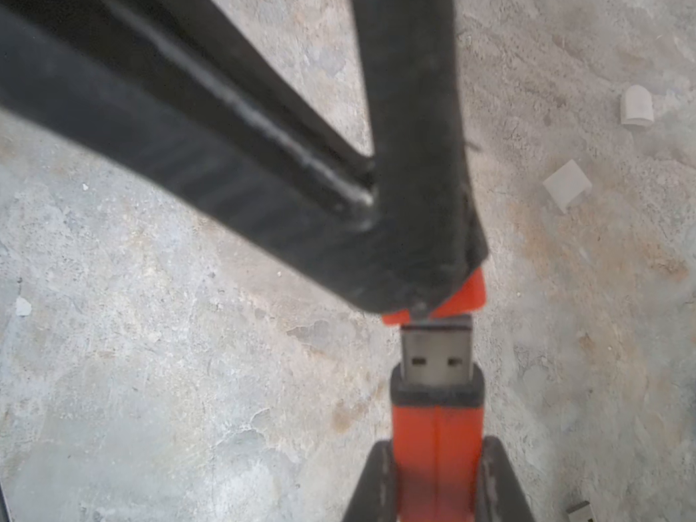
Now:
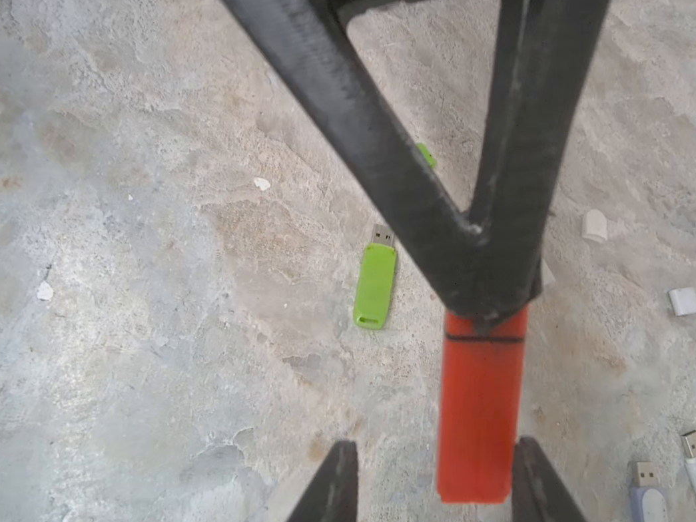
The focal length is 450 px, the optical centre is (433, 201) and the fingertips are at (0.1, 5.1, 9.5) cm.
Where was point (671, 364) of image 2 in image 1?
out of view
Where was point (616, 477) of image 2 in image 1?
[684, 395]
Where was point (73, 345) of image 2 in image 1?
[65, 357]
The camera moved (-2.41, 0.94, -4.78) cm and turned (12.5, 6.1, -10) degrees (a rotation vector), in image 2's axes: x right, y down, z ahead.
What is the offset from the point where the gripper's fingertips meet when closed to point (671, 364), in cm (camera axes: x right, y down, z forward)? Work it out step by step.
Match in image 1: out of view, so can't triangulate
Depth by eye ≈ 29.5 cm
Right of the camera ≈ 15.7 cm
Down from the camera ≈ 10.0 cm
From the fingertips = (right, down, depth) − fingertips = (15.7, 10.0, 29.5) − (0.1, 5.1, 9.5) = (15.6, 4.9, 20.0) cm
Would the fingertips close on that exact spot? no
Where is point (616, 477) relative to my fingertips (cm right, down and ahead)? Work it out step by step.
Match in image 1: (684, 395)
Lens distortion: small, but non-square pixels can throw off triangulation
Depth by eye ≈ 25.9 cm
Right of the camera ≈ 10.6 cm
Down from the camera ≈ 14.9 cm
From the fingertips = (right, down, depth) − fingertips = (10.6, 14.9, 25.9) − (0.1, 5.1, 9.5) = (10.5, 9.8, 16.4) cm
Would the fingertips close on that exact spot? no
